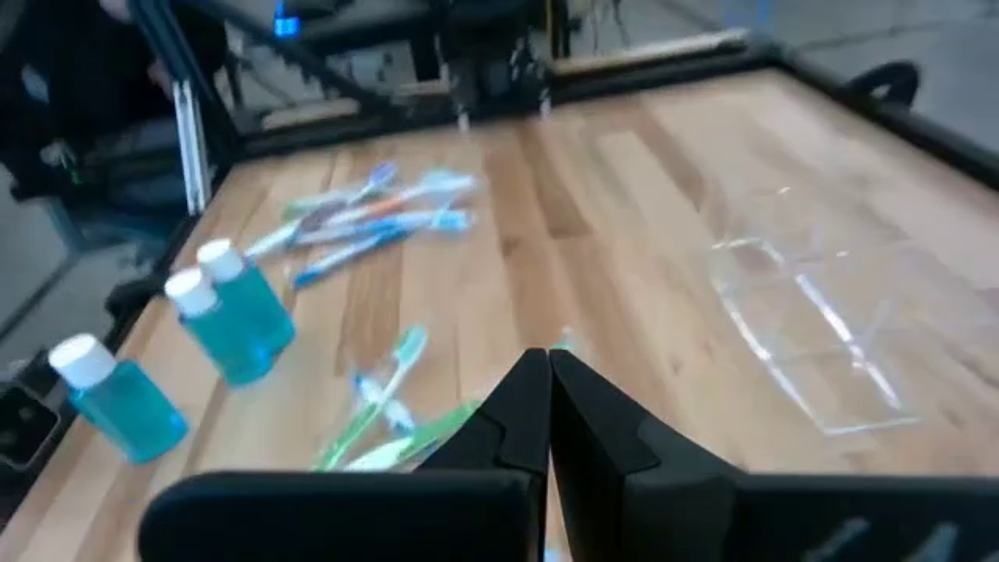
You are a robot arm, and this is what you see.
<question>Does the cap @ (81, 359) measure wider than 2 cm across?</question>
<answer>yes</answer>
